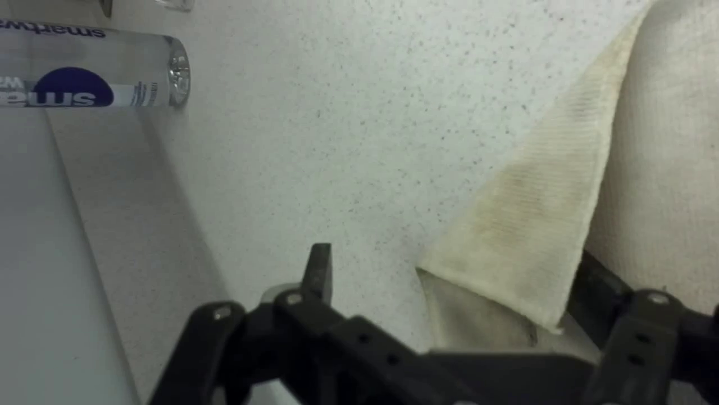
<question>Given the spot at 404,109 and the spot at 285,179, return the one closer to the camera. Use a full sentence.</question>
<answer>Comparing the spot at 404,109 and the spot at 285,179, the smaller distance from the camera belongs to the spot at 404,109.</answer>
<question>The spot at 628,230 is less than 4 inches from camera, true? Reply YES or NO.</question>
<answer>NO</answer>
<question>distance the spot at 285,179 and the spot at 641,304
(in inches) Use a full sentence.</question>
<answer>Between the spot at 285,179 and the spot at 641,304, the distance is 10.0 inches.</answer>
